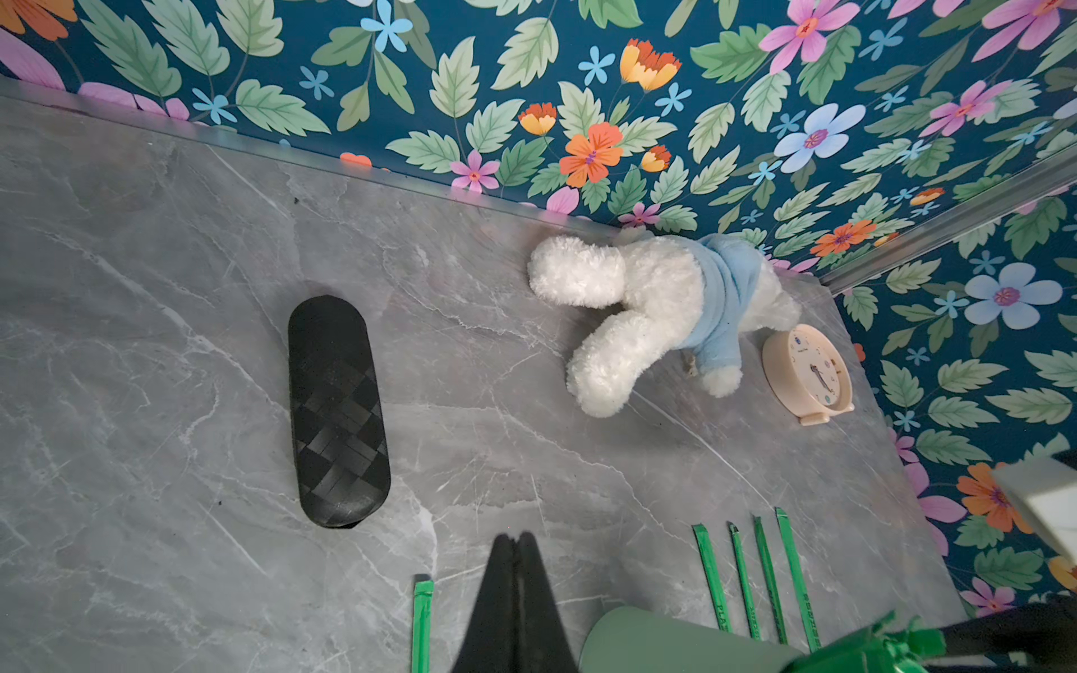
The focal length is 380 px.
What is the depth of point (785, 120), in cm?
41.7
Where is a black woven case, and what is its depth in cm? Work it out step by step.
Pixel: (337, 408)
Endpoints: (318, 296), (351, 527)
Apparent size = √((351 − 318)² + (527 − 296)²) = 233 px
Real size ≈ 16.5 cm
Depth = focal length × real size ÷ apparent size = 380 × 16.5 ÷ 233 = 26.9 cm
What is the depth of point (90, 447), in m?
0.241
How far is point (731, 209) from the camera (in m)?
0.537
